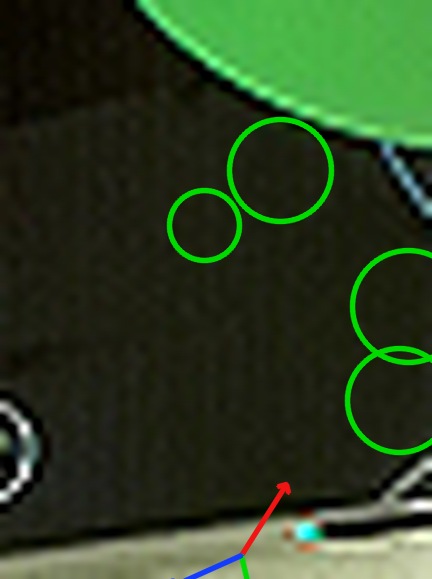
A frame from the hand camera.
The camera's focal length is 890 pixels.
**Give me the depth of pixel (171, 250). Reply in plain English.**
Around 438 millimeters.

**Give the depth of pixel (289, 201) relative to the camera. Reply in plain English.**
It's about 424 millimeters away.

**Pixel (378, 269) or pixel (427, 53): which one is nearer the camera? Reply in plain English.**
Closer: pixel (427, 53)

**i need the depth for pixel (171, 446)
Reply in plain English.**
It's roughly 426 millimeters from the lens.

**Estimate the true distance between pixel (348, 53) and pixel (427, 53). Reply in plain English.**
Close to 11 millimeters.

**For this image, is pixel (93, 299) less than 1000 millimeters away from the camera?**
yes

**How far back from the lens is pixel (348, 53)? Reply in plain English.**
Close to 126 millimeters.

